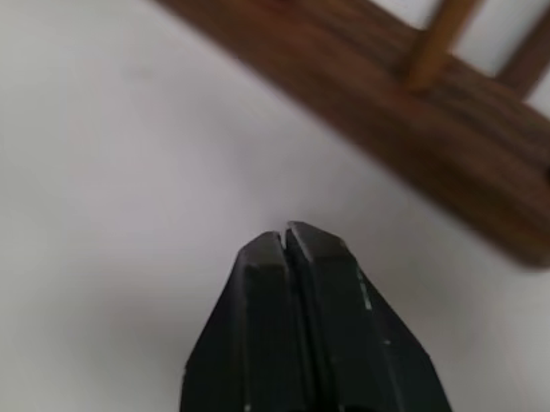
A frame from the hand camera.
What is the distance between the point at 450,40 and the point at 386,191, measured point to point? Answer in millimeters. approx. 38 millimeters
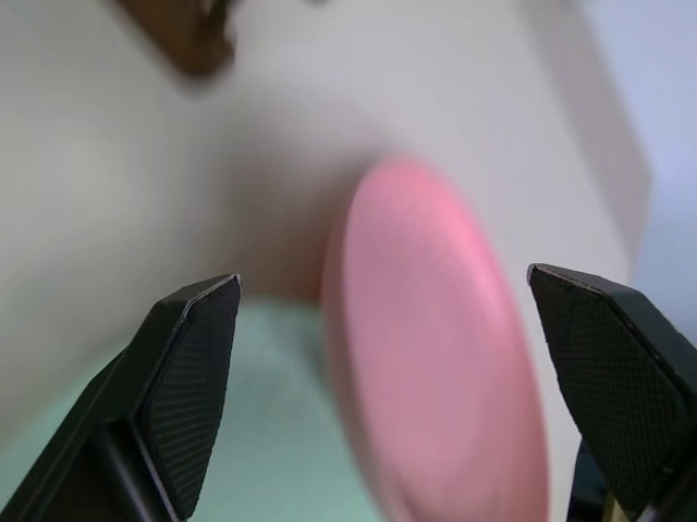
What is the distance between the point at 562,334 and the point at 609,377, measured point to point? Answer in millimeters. approx. 17 millimeters
